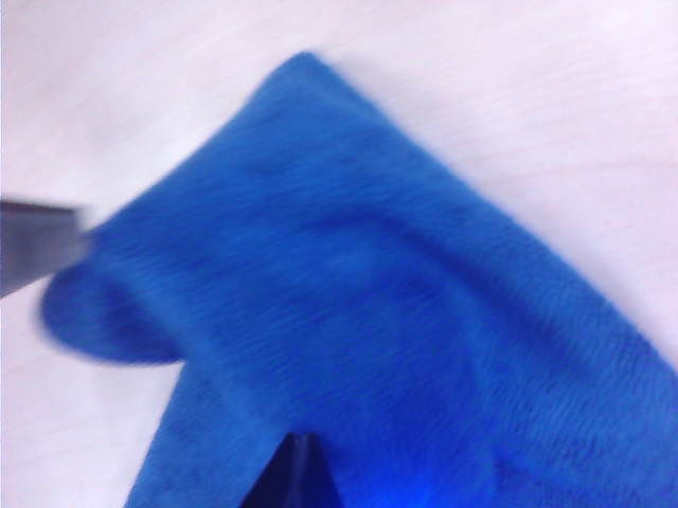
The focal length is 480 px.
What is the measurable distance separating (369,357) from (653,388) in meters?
0.072

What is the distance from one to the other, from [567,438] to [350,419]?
0.056 meters

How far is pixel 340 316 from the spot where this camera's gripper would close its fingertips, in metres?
0.045

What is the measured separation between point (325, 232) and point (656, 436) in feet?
0.330

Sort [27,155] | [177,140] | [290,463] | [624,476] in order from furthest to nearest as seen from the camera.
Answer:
1. [27,155]
2. [177,140]
3. [624,476]
4. [290,463]

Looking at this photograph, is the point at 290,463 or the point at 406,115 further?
the point at 406,115

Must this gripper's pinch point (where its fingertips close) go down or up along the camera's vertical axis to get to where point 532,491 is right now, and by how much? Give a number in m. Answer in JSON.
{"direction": "down", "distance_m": 0.026}

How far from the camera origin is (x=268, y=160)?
0.149 metres

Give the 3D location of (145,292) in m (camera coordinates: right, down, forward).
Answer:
(-0.061, 0.012, 0.147)

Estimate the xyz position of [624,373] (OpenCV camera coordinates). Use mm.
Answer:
(71, 31, 123)

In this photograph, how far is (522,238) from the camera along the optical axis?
0.431 ft

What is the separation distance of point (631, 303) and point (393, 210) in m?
0.073

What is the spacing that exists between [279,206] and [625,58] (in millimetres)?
106

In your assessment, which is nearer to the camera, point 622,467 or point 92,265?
point 622,467

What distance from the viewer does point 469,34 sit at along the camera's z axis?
151mm

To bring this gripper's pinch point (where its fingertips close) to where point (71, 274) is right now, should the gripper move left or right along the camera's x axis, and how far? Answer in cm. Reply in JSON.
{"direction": "left", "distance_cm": 7.5}

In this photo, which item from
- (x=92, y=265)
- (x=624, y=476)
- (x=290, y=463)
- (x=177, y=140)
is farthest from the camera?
(x=177, y=140)

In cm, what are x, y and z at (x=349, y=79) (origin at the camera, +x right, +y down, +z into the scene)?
(0.1, -6.0, 16.9)

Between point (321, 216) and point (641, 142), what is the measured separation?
0.300 ft

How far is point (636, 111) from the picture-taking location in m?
0.134

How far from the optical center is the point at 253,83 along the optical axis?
0.187 m

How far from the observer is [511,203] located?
150 mm

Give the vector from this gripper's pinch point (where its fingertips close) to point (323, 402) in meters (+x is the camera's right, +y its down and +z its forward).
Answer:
(0.003, 0.004, 0.037)

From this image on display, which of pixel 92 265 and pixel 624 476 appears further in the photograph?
pixel 92 265

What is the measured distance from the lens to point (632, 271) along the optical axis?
13.8cm

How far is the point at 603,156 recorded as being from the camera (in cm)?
13.8

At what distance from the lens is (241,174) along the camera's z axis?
148 mm
